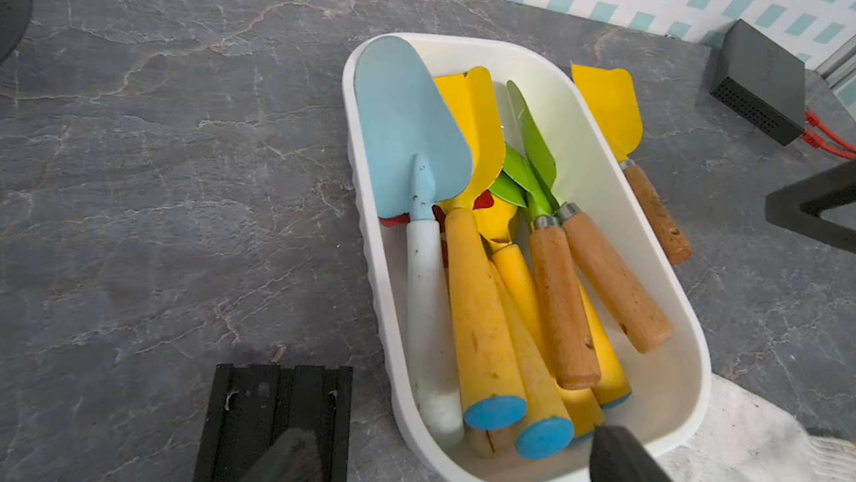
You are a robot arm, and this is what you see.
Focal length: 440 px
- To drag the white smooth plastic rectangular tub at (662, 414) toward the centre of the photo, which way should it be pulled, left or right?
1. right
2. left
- 2. left
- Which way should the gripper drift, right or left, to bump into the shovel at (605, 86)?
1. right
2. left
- 1. right
